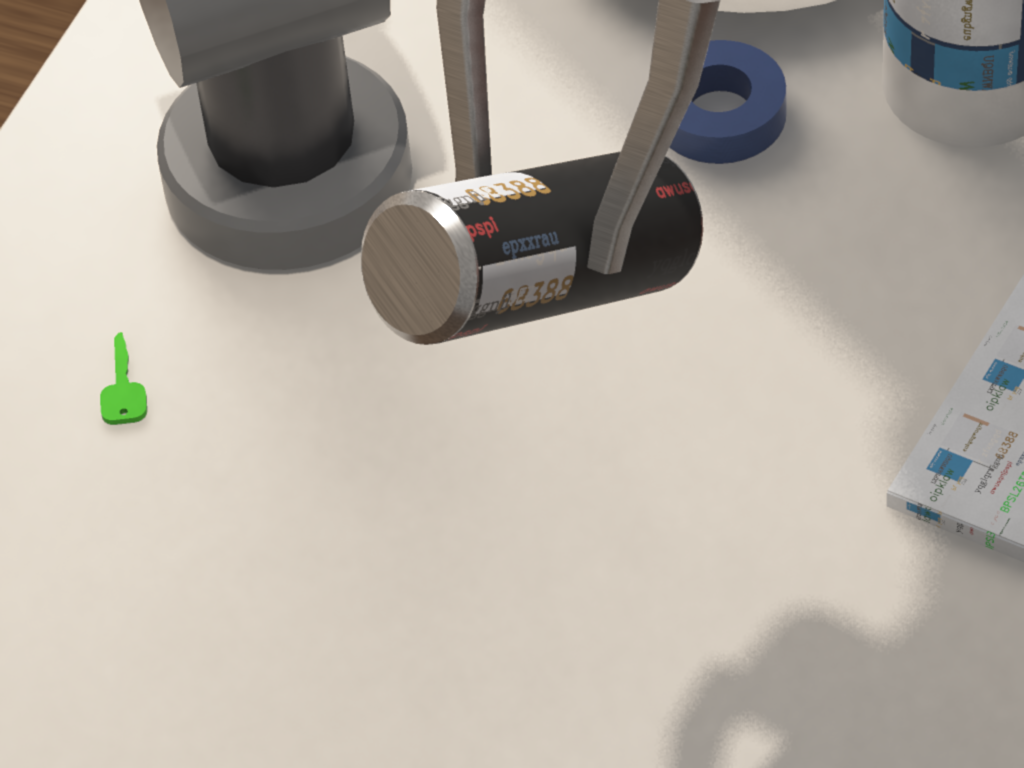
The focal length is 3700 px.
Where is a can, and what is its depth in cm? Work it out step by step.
Position in the image: (519, 248)
Endpoints: (518, 170), (546, 317)
Size in pixels = √((546 - 518)² + (317 - 170)²) = 150 px
Real size ≈ 5.2 cm
Depth = focal length · real size / size in pixels = 3700 · 5.2 / 150 = 128.3 cm
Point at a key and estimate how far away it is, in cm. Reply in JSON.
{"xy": [122, 391], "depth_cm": 173.3}
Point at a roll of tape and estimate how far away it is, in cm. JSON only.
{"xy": [741, 122], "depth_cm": 179.6}
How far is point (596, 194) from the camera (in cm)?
130.2
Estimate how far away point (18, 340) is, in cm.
176.2
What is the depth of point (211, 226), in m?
1.76
